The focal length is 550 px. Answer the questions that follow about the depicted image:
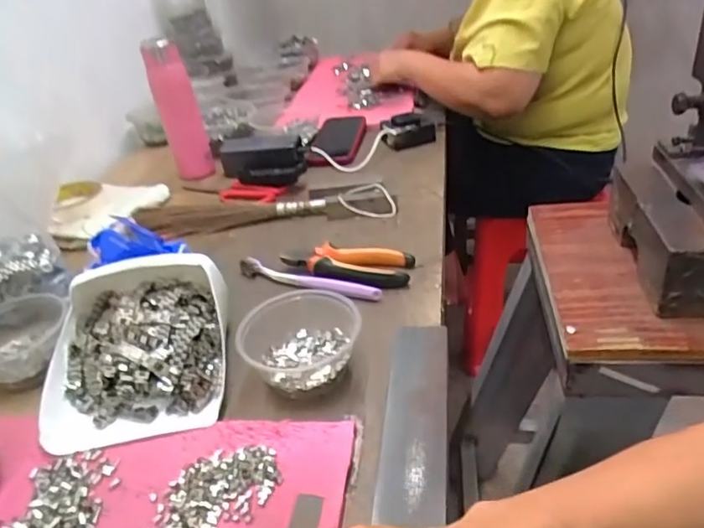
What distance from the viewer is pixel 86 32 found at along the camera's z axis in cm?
103.4

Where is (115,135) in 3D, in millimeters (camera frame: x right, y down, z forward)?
(-468, -255, 1087)

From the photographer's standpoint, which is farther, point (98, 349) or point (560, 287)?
point (560, 287)

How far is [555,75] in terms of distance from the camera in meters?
0.987

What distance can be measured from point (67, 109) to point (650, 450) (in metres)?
1.057

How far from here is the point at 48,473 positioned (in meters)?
0.420

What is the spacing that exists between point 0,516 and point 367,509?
0.874 feet

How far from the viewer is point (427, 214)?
721 millimetres

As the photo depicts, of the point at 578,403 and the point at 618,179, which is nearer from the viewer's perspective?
the point at 578,403

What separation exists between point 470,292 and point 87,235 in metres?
0.962

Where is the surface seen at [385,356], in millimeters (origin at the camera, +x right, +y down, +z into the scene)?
(31, 84, 497)

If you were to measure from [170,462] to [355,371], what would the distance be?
169 millimetres

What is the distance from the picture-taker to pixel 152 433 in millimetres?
449

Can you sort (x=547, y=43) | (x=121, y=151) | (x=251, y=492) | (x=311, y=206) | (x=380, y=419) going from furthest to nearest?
(x=121, y=151) → (x=547, y=43) → (x=311, y=206) → (x=380, y=419) → (x=251, y=492)

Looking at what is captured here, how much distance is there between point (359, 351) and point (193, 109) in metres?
0.558

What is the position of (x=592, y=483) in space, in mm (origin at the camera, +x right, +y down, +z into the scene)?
(145, 132, 331)

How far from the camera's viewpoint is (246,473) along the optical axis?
397 mm

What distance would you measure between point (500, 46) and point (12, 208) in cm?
76.0

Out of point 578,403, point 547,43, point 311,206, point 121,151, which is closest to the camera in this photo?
point 578,403

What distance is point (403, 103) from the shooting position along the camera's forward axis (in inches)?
42.68

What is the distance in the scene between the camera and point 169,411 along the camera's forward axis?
463 mm

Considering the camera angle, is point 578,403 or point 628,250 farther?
point 628,250

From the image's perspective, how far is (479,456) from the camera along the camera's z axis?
42.66 inches
